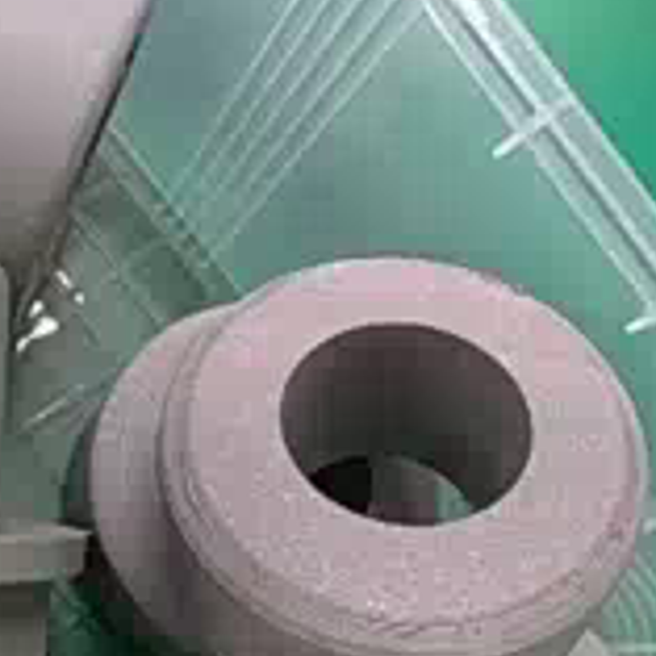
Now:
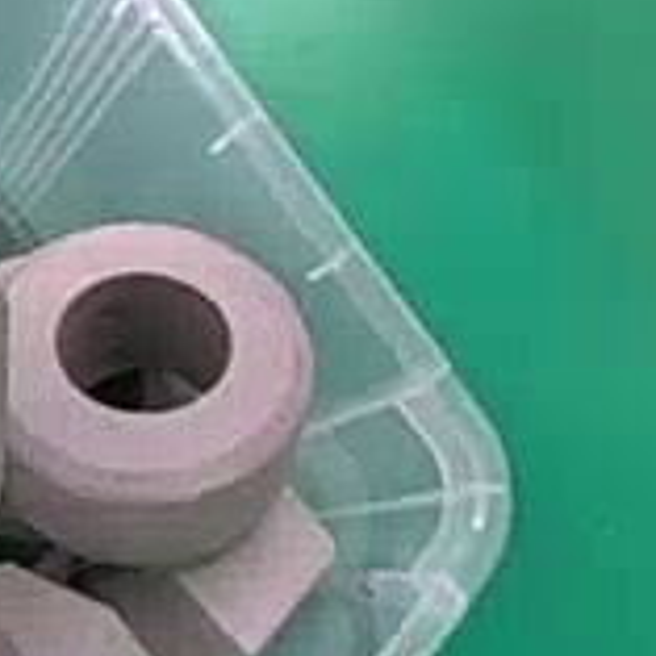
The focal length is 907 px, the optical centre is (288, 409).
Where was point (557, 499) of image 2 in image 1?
out of view
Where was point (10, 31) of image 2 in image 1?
[215, 20]
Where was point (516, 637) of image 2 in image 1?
out of view
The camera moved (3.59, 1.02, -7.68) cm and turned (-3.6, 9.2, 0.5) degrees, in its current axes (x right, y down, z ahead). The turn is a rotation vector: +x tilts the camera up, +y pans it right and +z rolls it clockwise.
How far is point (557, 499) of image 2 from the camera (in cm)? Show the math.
In image 1: out of view, so can't triangulate
Depth by eye ≈ 50.5 cm
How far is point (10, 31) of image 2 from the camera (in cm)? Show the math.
In image 1: (215, 20)
Lens distortion: small
With the camera's turn undone = (215, 20) rotated by (3.6, -9.2, -0.5) degrees = (57, -60)
Parallax in y = -60 - 31 = -91 px
Pixels from centre = -60 - 409 = -469 px
Depth = (focal length * move down - pixels from centre * move ahead) / parallax = (907 * 1.02 - (-469) * (-7.68)) / (-91) = (925.14 - 3601.92) / (-91) = -2676.78 / (-91) = 29.4 cm
